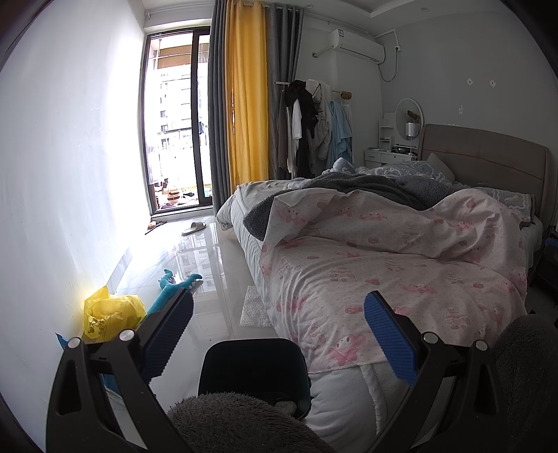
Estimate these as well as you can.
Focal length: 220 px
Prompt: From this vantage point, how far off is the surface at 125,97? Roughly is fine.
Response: About 127 cm.

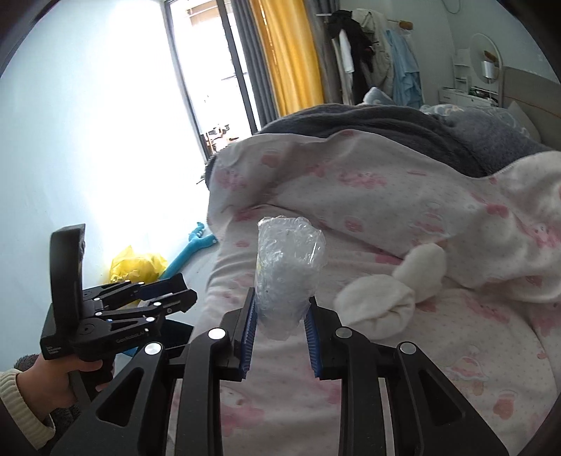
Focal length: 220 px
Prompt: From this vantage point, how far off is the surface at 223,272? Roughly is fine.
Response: About 30 cm.

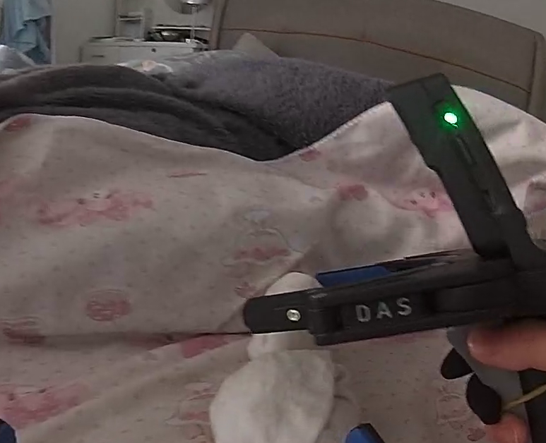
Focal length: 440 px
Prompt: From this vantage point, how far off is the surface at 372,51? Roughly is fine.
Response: About 177 cm.

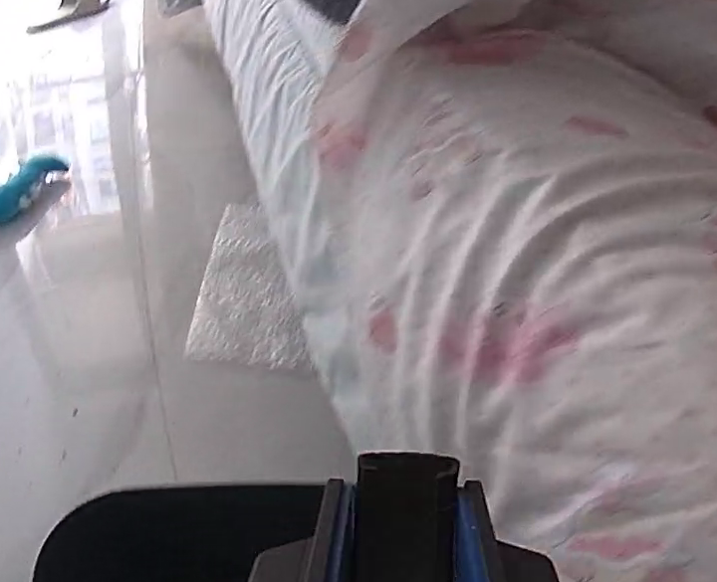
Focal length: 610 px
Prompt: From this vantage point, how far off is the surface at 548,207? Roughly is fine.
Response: About 24 cm.

